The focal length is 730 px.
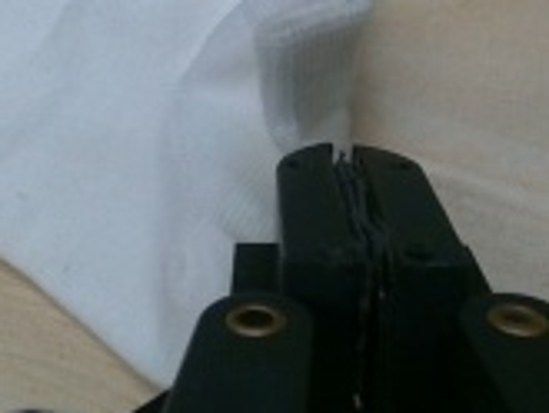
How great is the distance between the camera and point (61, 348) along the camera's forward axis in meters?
0.117

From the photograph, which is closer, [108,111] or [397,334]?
[397,334]

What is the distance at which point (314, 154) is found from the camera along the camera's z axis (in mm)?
94

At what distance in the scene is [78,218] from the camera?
0.106 meters

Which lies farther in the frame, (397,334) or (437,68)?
(437,68)

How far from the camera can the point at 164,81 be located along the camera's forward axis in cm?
11.5

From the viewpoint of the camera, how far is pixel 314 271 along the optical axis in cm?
7.4

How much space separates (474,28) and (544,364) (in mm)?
81

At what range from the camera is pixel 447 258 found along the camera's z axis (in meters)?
0.073

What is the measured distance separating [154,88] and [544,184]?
6.4cm

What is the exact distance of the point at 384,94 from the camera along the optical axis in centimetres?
12.7

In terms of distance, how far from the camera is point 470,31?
12.9 cm

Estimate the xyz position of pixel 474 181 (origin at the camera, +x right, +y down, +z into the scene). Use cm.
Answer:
(3.3, -0.4, 11.8)

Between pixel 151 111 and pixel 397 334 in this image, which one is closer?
pixel 397 334

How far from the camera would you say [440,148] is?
12.1 cm

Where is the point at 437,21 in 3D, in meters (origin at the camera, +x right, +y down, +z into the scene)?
(0.030, -0.034, 0.131)

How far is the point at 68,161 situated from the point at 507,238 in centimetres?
6.9

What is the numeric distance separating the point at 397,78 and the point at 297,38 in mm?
35

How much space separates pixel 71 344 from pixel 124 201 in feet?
0.088

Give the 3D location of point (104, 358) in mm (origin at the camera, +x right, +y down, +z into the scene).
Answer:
(-24, 22, 105)
